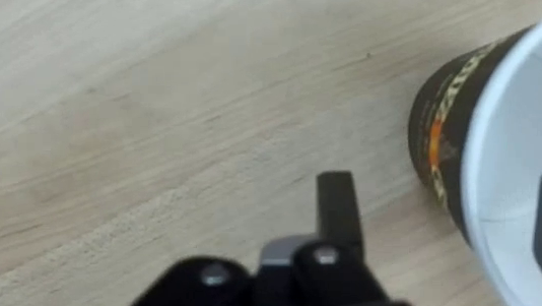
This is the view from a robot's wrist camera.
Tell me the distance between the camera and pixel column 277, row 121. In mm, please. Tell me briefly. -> 263 millimetres or so.
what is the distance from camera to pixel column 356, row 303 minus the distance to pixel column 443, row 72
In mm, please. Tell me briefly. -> -136 millimetres, approximately.
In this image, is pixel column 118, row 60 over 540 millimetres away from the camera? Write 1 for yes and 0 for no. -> 0
